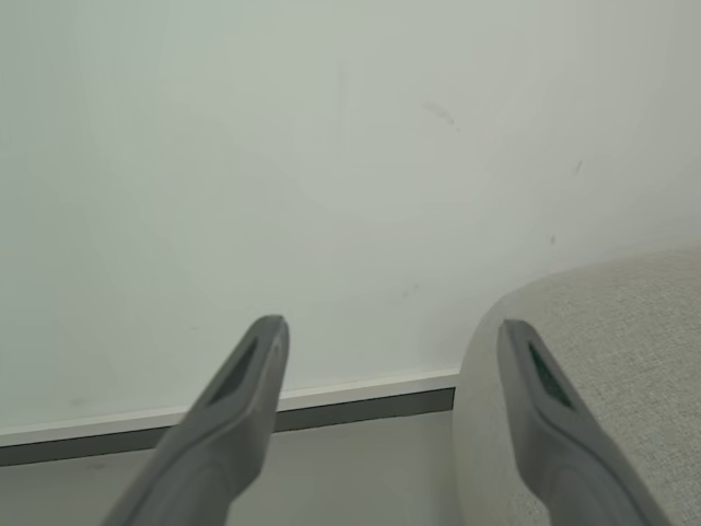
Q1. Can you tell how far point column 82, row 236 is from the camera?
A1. 68.4 cm

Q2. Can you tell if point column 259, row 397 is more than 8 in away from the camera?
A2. No

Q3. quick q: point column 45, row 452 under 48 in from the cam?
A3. Yes

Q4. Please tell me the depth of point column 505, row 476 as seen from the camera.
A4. 31.6 cm

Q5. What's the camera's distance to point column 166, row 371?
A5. 76.8 cm

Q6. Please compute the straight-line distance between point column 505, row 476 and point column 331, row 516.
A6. 40.7 cm

